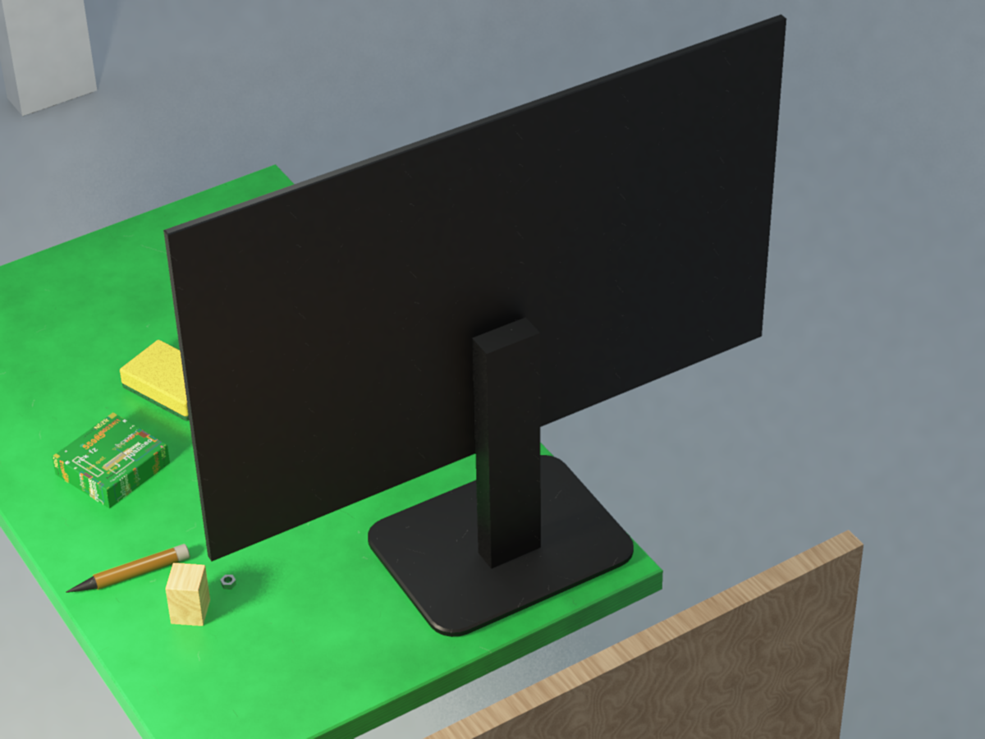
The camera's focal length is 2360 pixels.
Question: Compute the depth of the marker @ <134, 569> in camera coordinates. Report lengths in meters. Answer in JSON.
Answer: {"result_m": 2.25}

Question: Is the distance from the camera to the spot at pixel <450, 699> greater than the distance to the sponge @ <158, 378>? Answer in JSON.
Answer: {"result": true}

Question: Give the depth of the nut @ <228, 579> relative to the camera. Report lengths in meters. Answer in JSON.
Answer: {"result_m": 2.25}

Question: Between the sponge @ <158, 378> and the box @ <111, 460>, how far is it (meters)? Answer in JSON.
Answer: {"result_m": 0.13}

